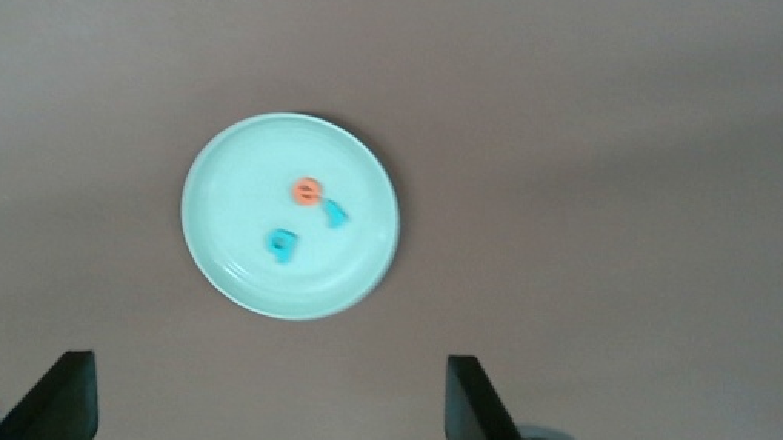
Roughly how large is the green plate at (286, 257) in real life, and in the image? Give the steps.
True size ≈ 19.8 cm
Edges: (182, 216), (397, 216)
Apparent size = 397 − 182 = 215 px
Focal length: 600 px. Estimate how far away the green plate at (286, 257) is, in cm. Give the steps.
Distance from the camera = focal length × true size / apparent size = 600 × 19.8 / 215 = 55.3 cm
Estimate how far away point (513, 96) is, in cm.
51.6
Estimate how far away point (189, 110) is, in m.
0.555
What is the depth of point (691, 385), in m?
0.560
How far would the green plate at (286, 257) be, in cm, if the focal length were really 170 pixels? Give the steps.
Distance from the camera = focal length × true size / apparent size = 170 × 19.8 / 215 = 15.7 cm
